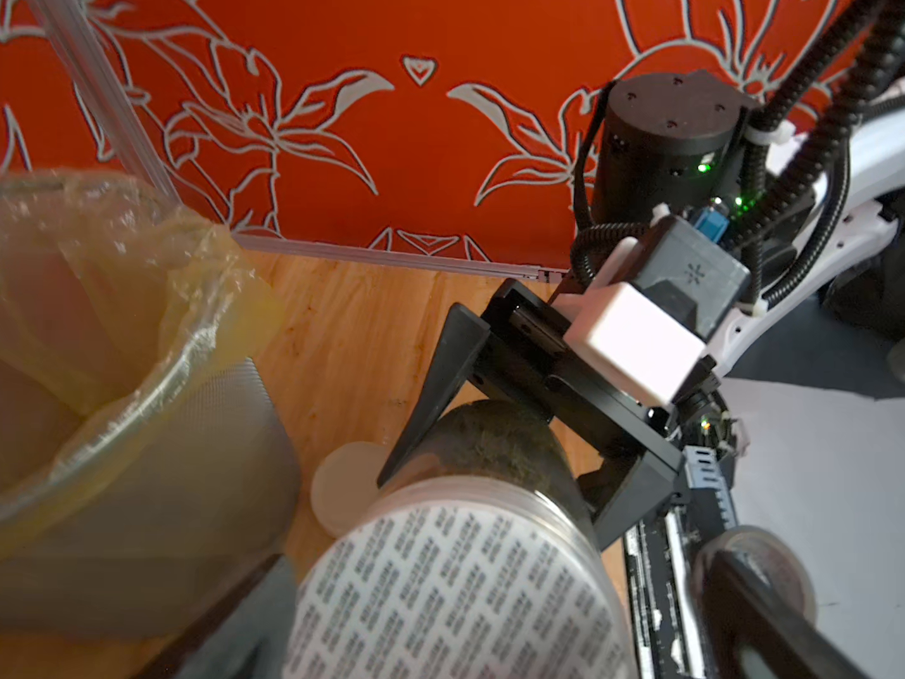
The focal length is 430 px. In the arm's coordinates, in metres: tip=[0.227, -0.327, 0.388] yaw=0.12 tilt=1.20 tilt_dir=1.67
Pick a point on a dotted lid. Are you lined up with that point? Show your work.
Dotted lid: pixel (460, 629)
Spot straight below the gripper: (496, 574)
Offset right in the picture ~ -0.008 m
Offset up in the picture ~ -0.009 m
Picture right, in the arm's axes = (cos(yaw), sin(yaw)) = (cos(0.12), sin(0.12)) = (0.993, 0.120)
Picture up, in the arm's axes = (-sin(yaw), cos(yaw)) = (-0.120, 0.993)
Move = offset right * picture right + offset up * picture up = -0.008 * (0.993, 0.120) + (-0.009) * (-0.120, 0.993) = (-0.007, -0.010) m
New position = tip + move = (0.227, -0.327) + (-0.007, -0.010) = (0.220, -0.337) m
Distance to move = sqrt((-0.007)**2 + (-0.010)**2) = 0.012 m
Lined up (within 0.02 m)? 0.012 < 0.02, so yes
